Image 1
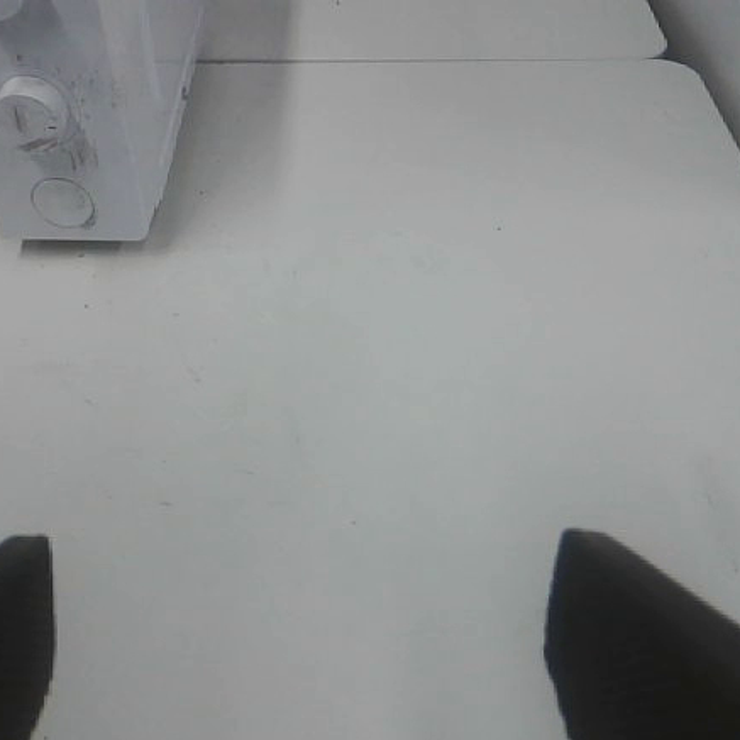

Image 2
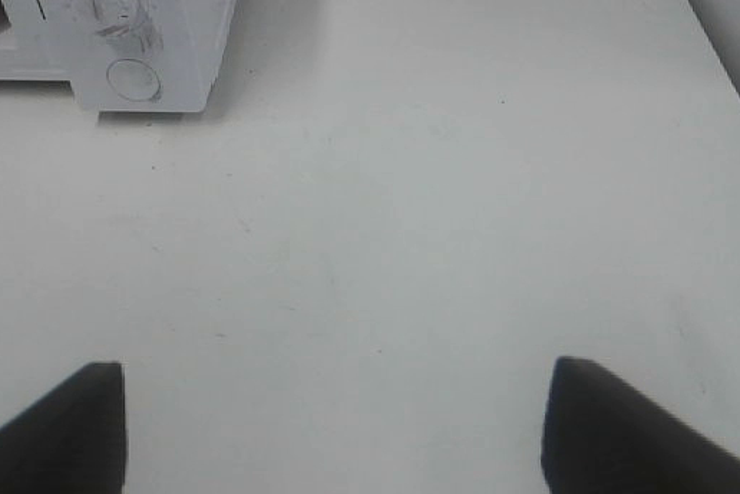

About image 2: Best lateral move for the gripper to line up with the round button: left.
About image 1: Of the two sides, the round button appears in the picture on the left.
